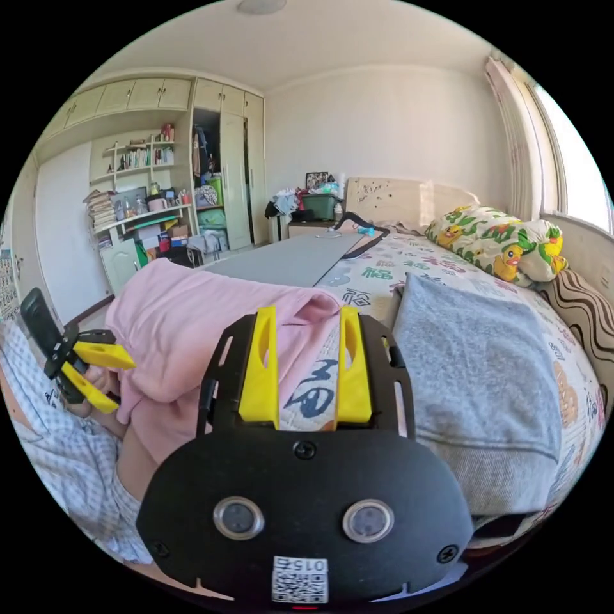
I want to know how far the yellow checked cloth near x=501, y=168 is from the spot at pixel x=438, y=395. I can't tell, because I don't see any yellow checked cloth.
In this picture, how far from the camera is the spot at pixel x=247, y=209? 109.0 in.
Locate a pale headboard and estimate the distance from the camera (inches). x=396, y=198, 76.5 in
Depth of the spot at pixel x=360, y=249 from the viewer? 37.8 in.
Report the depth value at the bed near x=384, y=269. 25.4 in.
